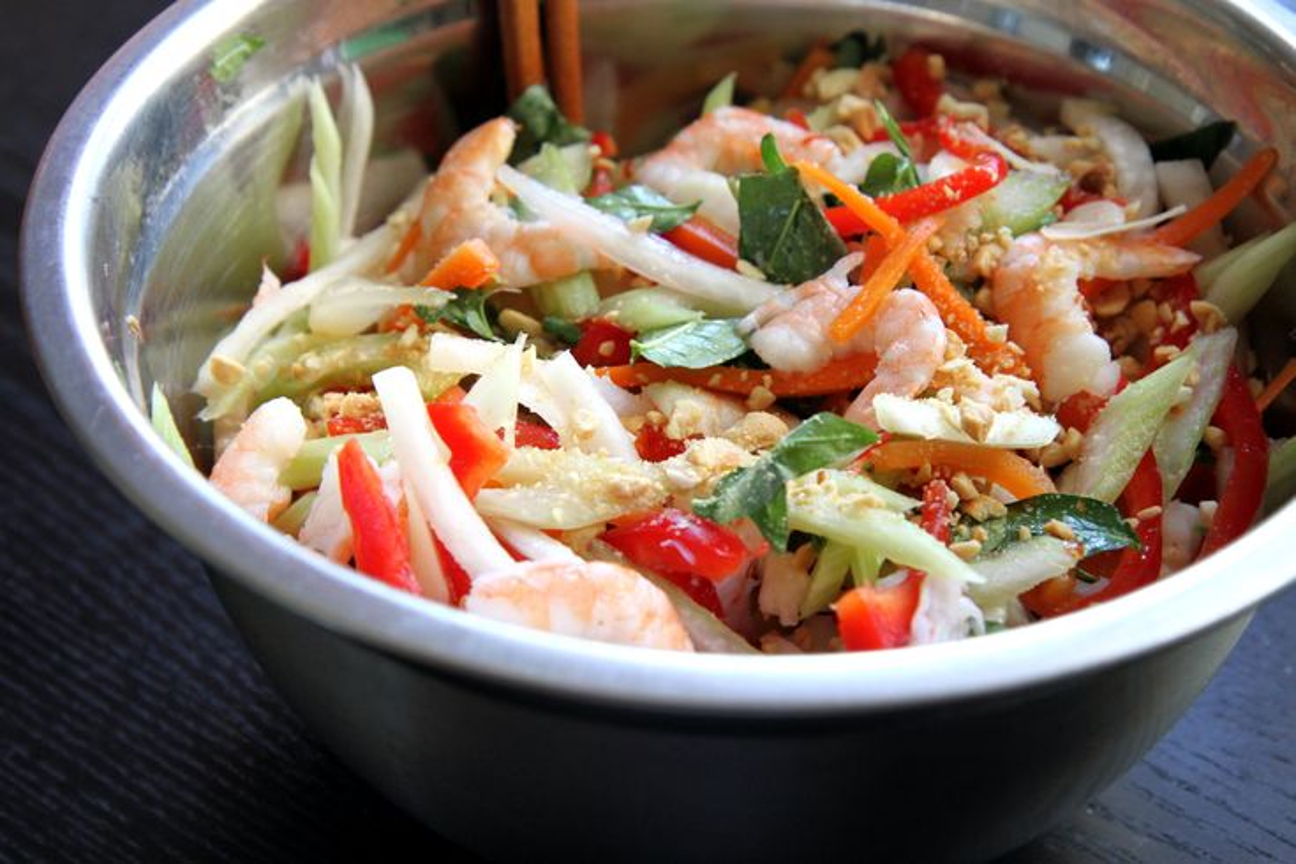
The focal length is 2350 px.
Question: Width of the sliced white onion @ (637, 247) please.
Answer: Maybe 0.8 centimeters.

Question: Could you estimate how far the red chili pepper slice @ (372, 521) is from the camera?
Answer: Somewhere near 44.2 centimeters.

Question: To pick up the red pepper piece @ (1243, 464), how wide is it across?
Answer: I'd say 0.7 centimeters.

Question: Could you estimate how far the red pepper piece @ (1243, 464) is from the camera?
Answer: Roughly 48.8 centimeters from the viewpoint.

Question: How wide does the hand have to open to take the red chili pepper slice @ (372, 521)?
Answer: About 0.9 centimeters, judging by the image.

